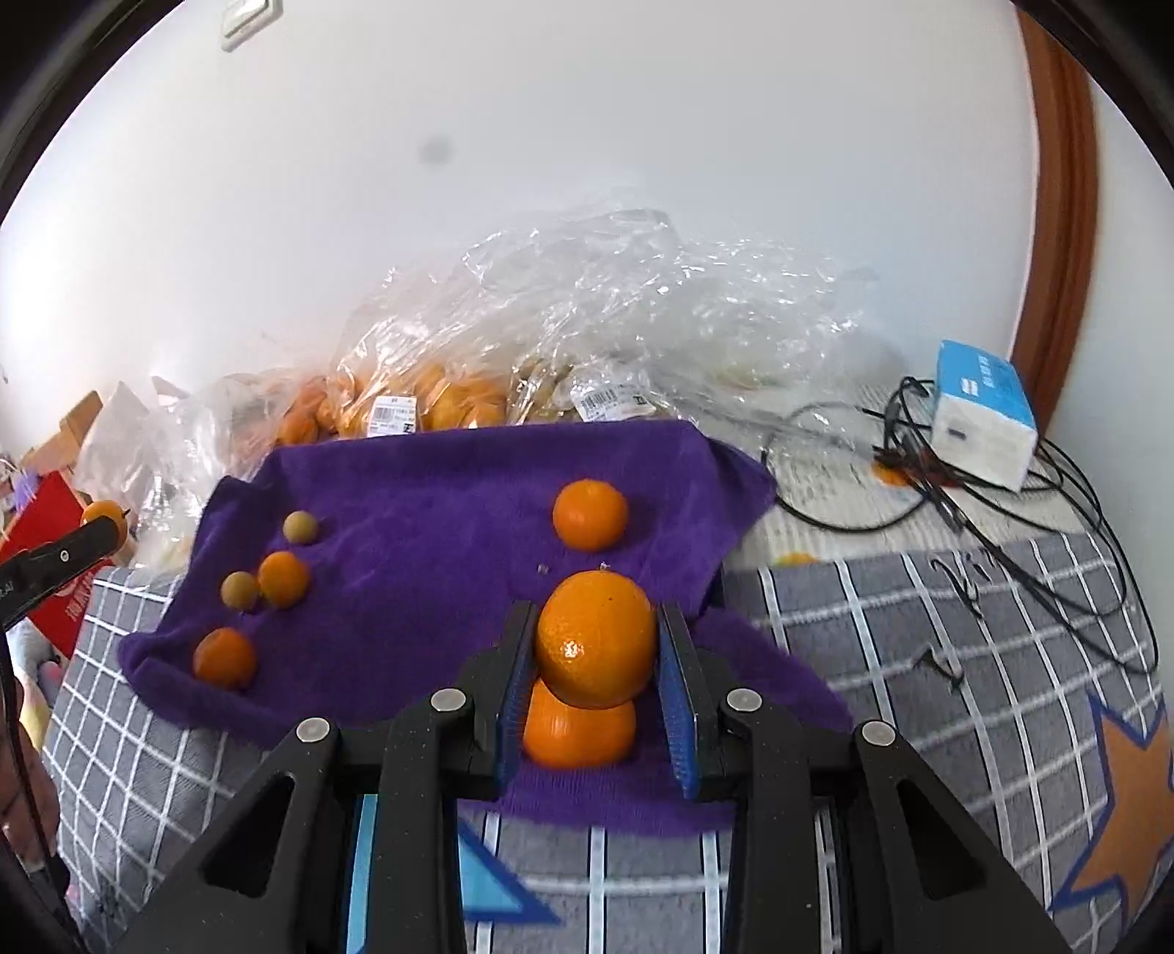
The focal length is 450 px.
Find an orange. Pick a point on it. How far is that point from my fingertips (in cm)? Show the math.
Where the fingertips would meet: pixel (599, 624), depth: about 12.9 cm
Orange: pixel (596, 624), depth: about 10.2 cm
Ahead = object depth - fingertip depth = 10.2 - 12.9 = -2.7 cm
Right of the fingertips: about -0.1 cm
Down from the fingertips: about -0.8 cm
Distance = sqrt(ahead^2 + right^2 + down^2) = sqrt((-2.7)^2 + (-0.1)^2 + (-0.8)^2) = 2.8 cm
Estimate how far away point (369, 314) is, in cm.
33.4
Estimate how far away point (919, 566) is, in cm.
20.3
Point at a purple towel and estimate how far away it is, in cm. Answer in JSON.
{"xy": [438, 531], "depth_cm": 26.4}
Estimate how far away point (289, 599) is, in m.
0.218
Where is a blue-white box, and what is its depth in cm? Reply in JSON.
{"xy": [976, 432], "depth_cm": 23.9}
